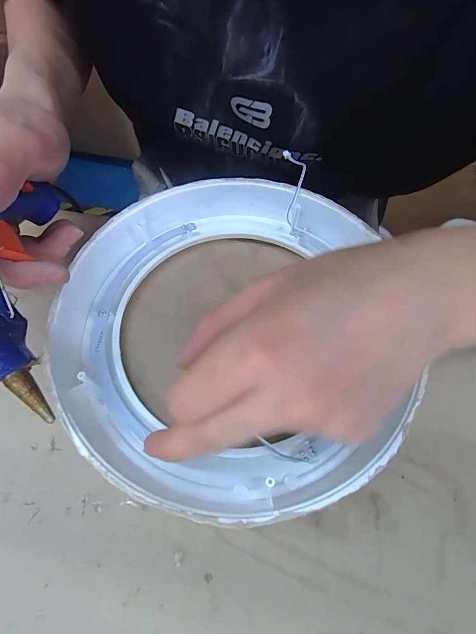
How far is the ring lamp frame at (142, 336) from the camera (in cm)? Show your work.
Edge pixels: (47, 372), (427, 372)
Real size ~ 24.0 cm
Size in pixels = 427 - 47 = 380 px
Focal length ~ 320 px
Distance = focal length * real size / size in pixels = 320 * 24.0 / 380 = 20.2 cm
